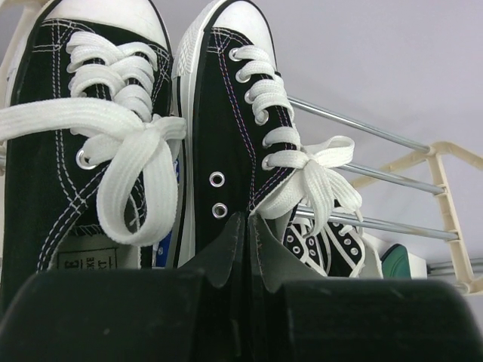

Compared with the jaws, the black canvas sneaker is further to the left in the image.
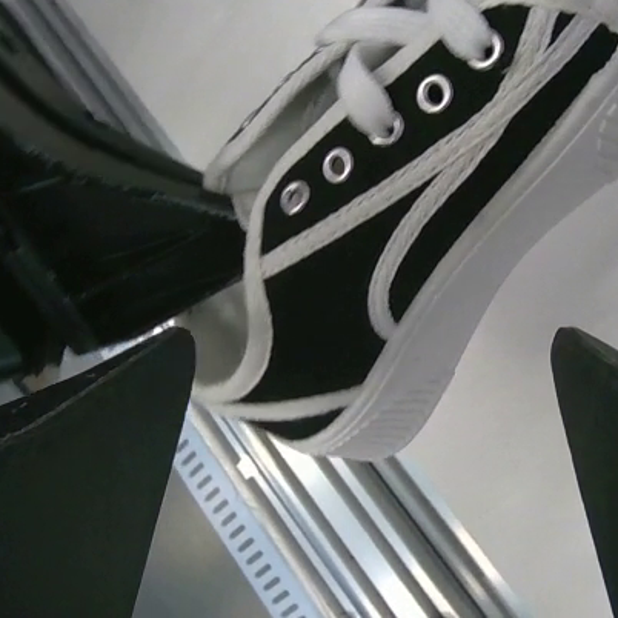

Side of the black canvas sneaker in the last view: right.
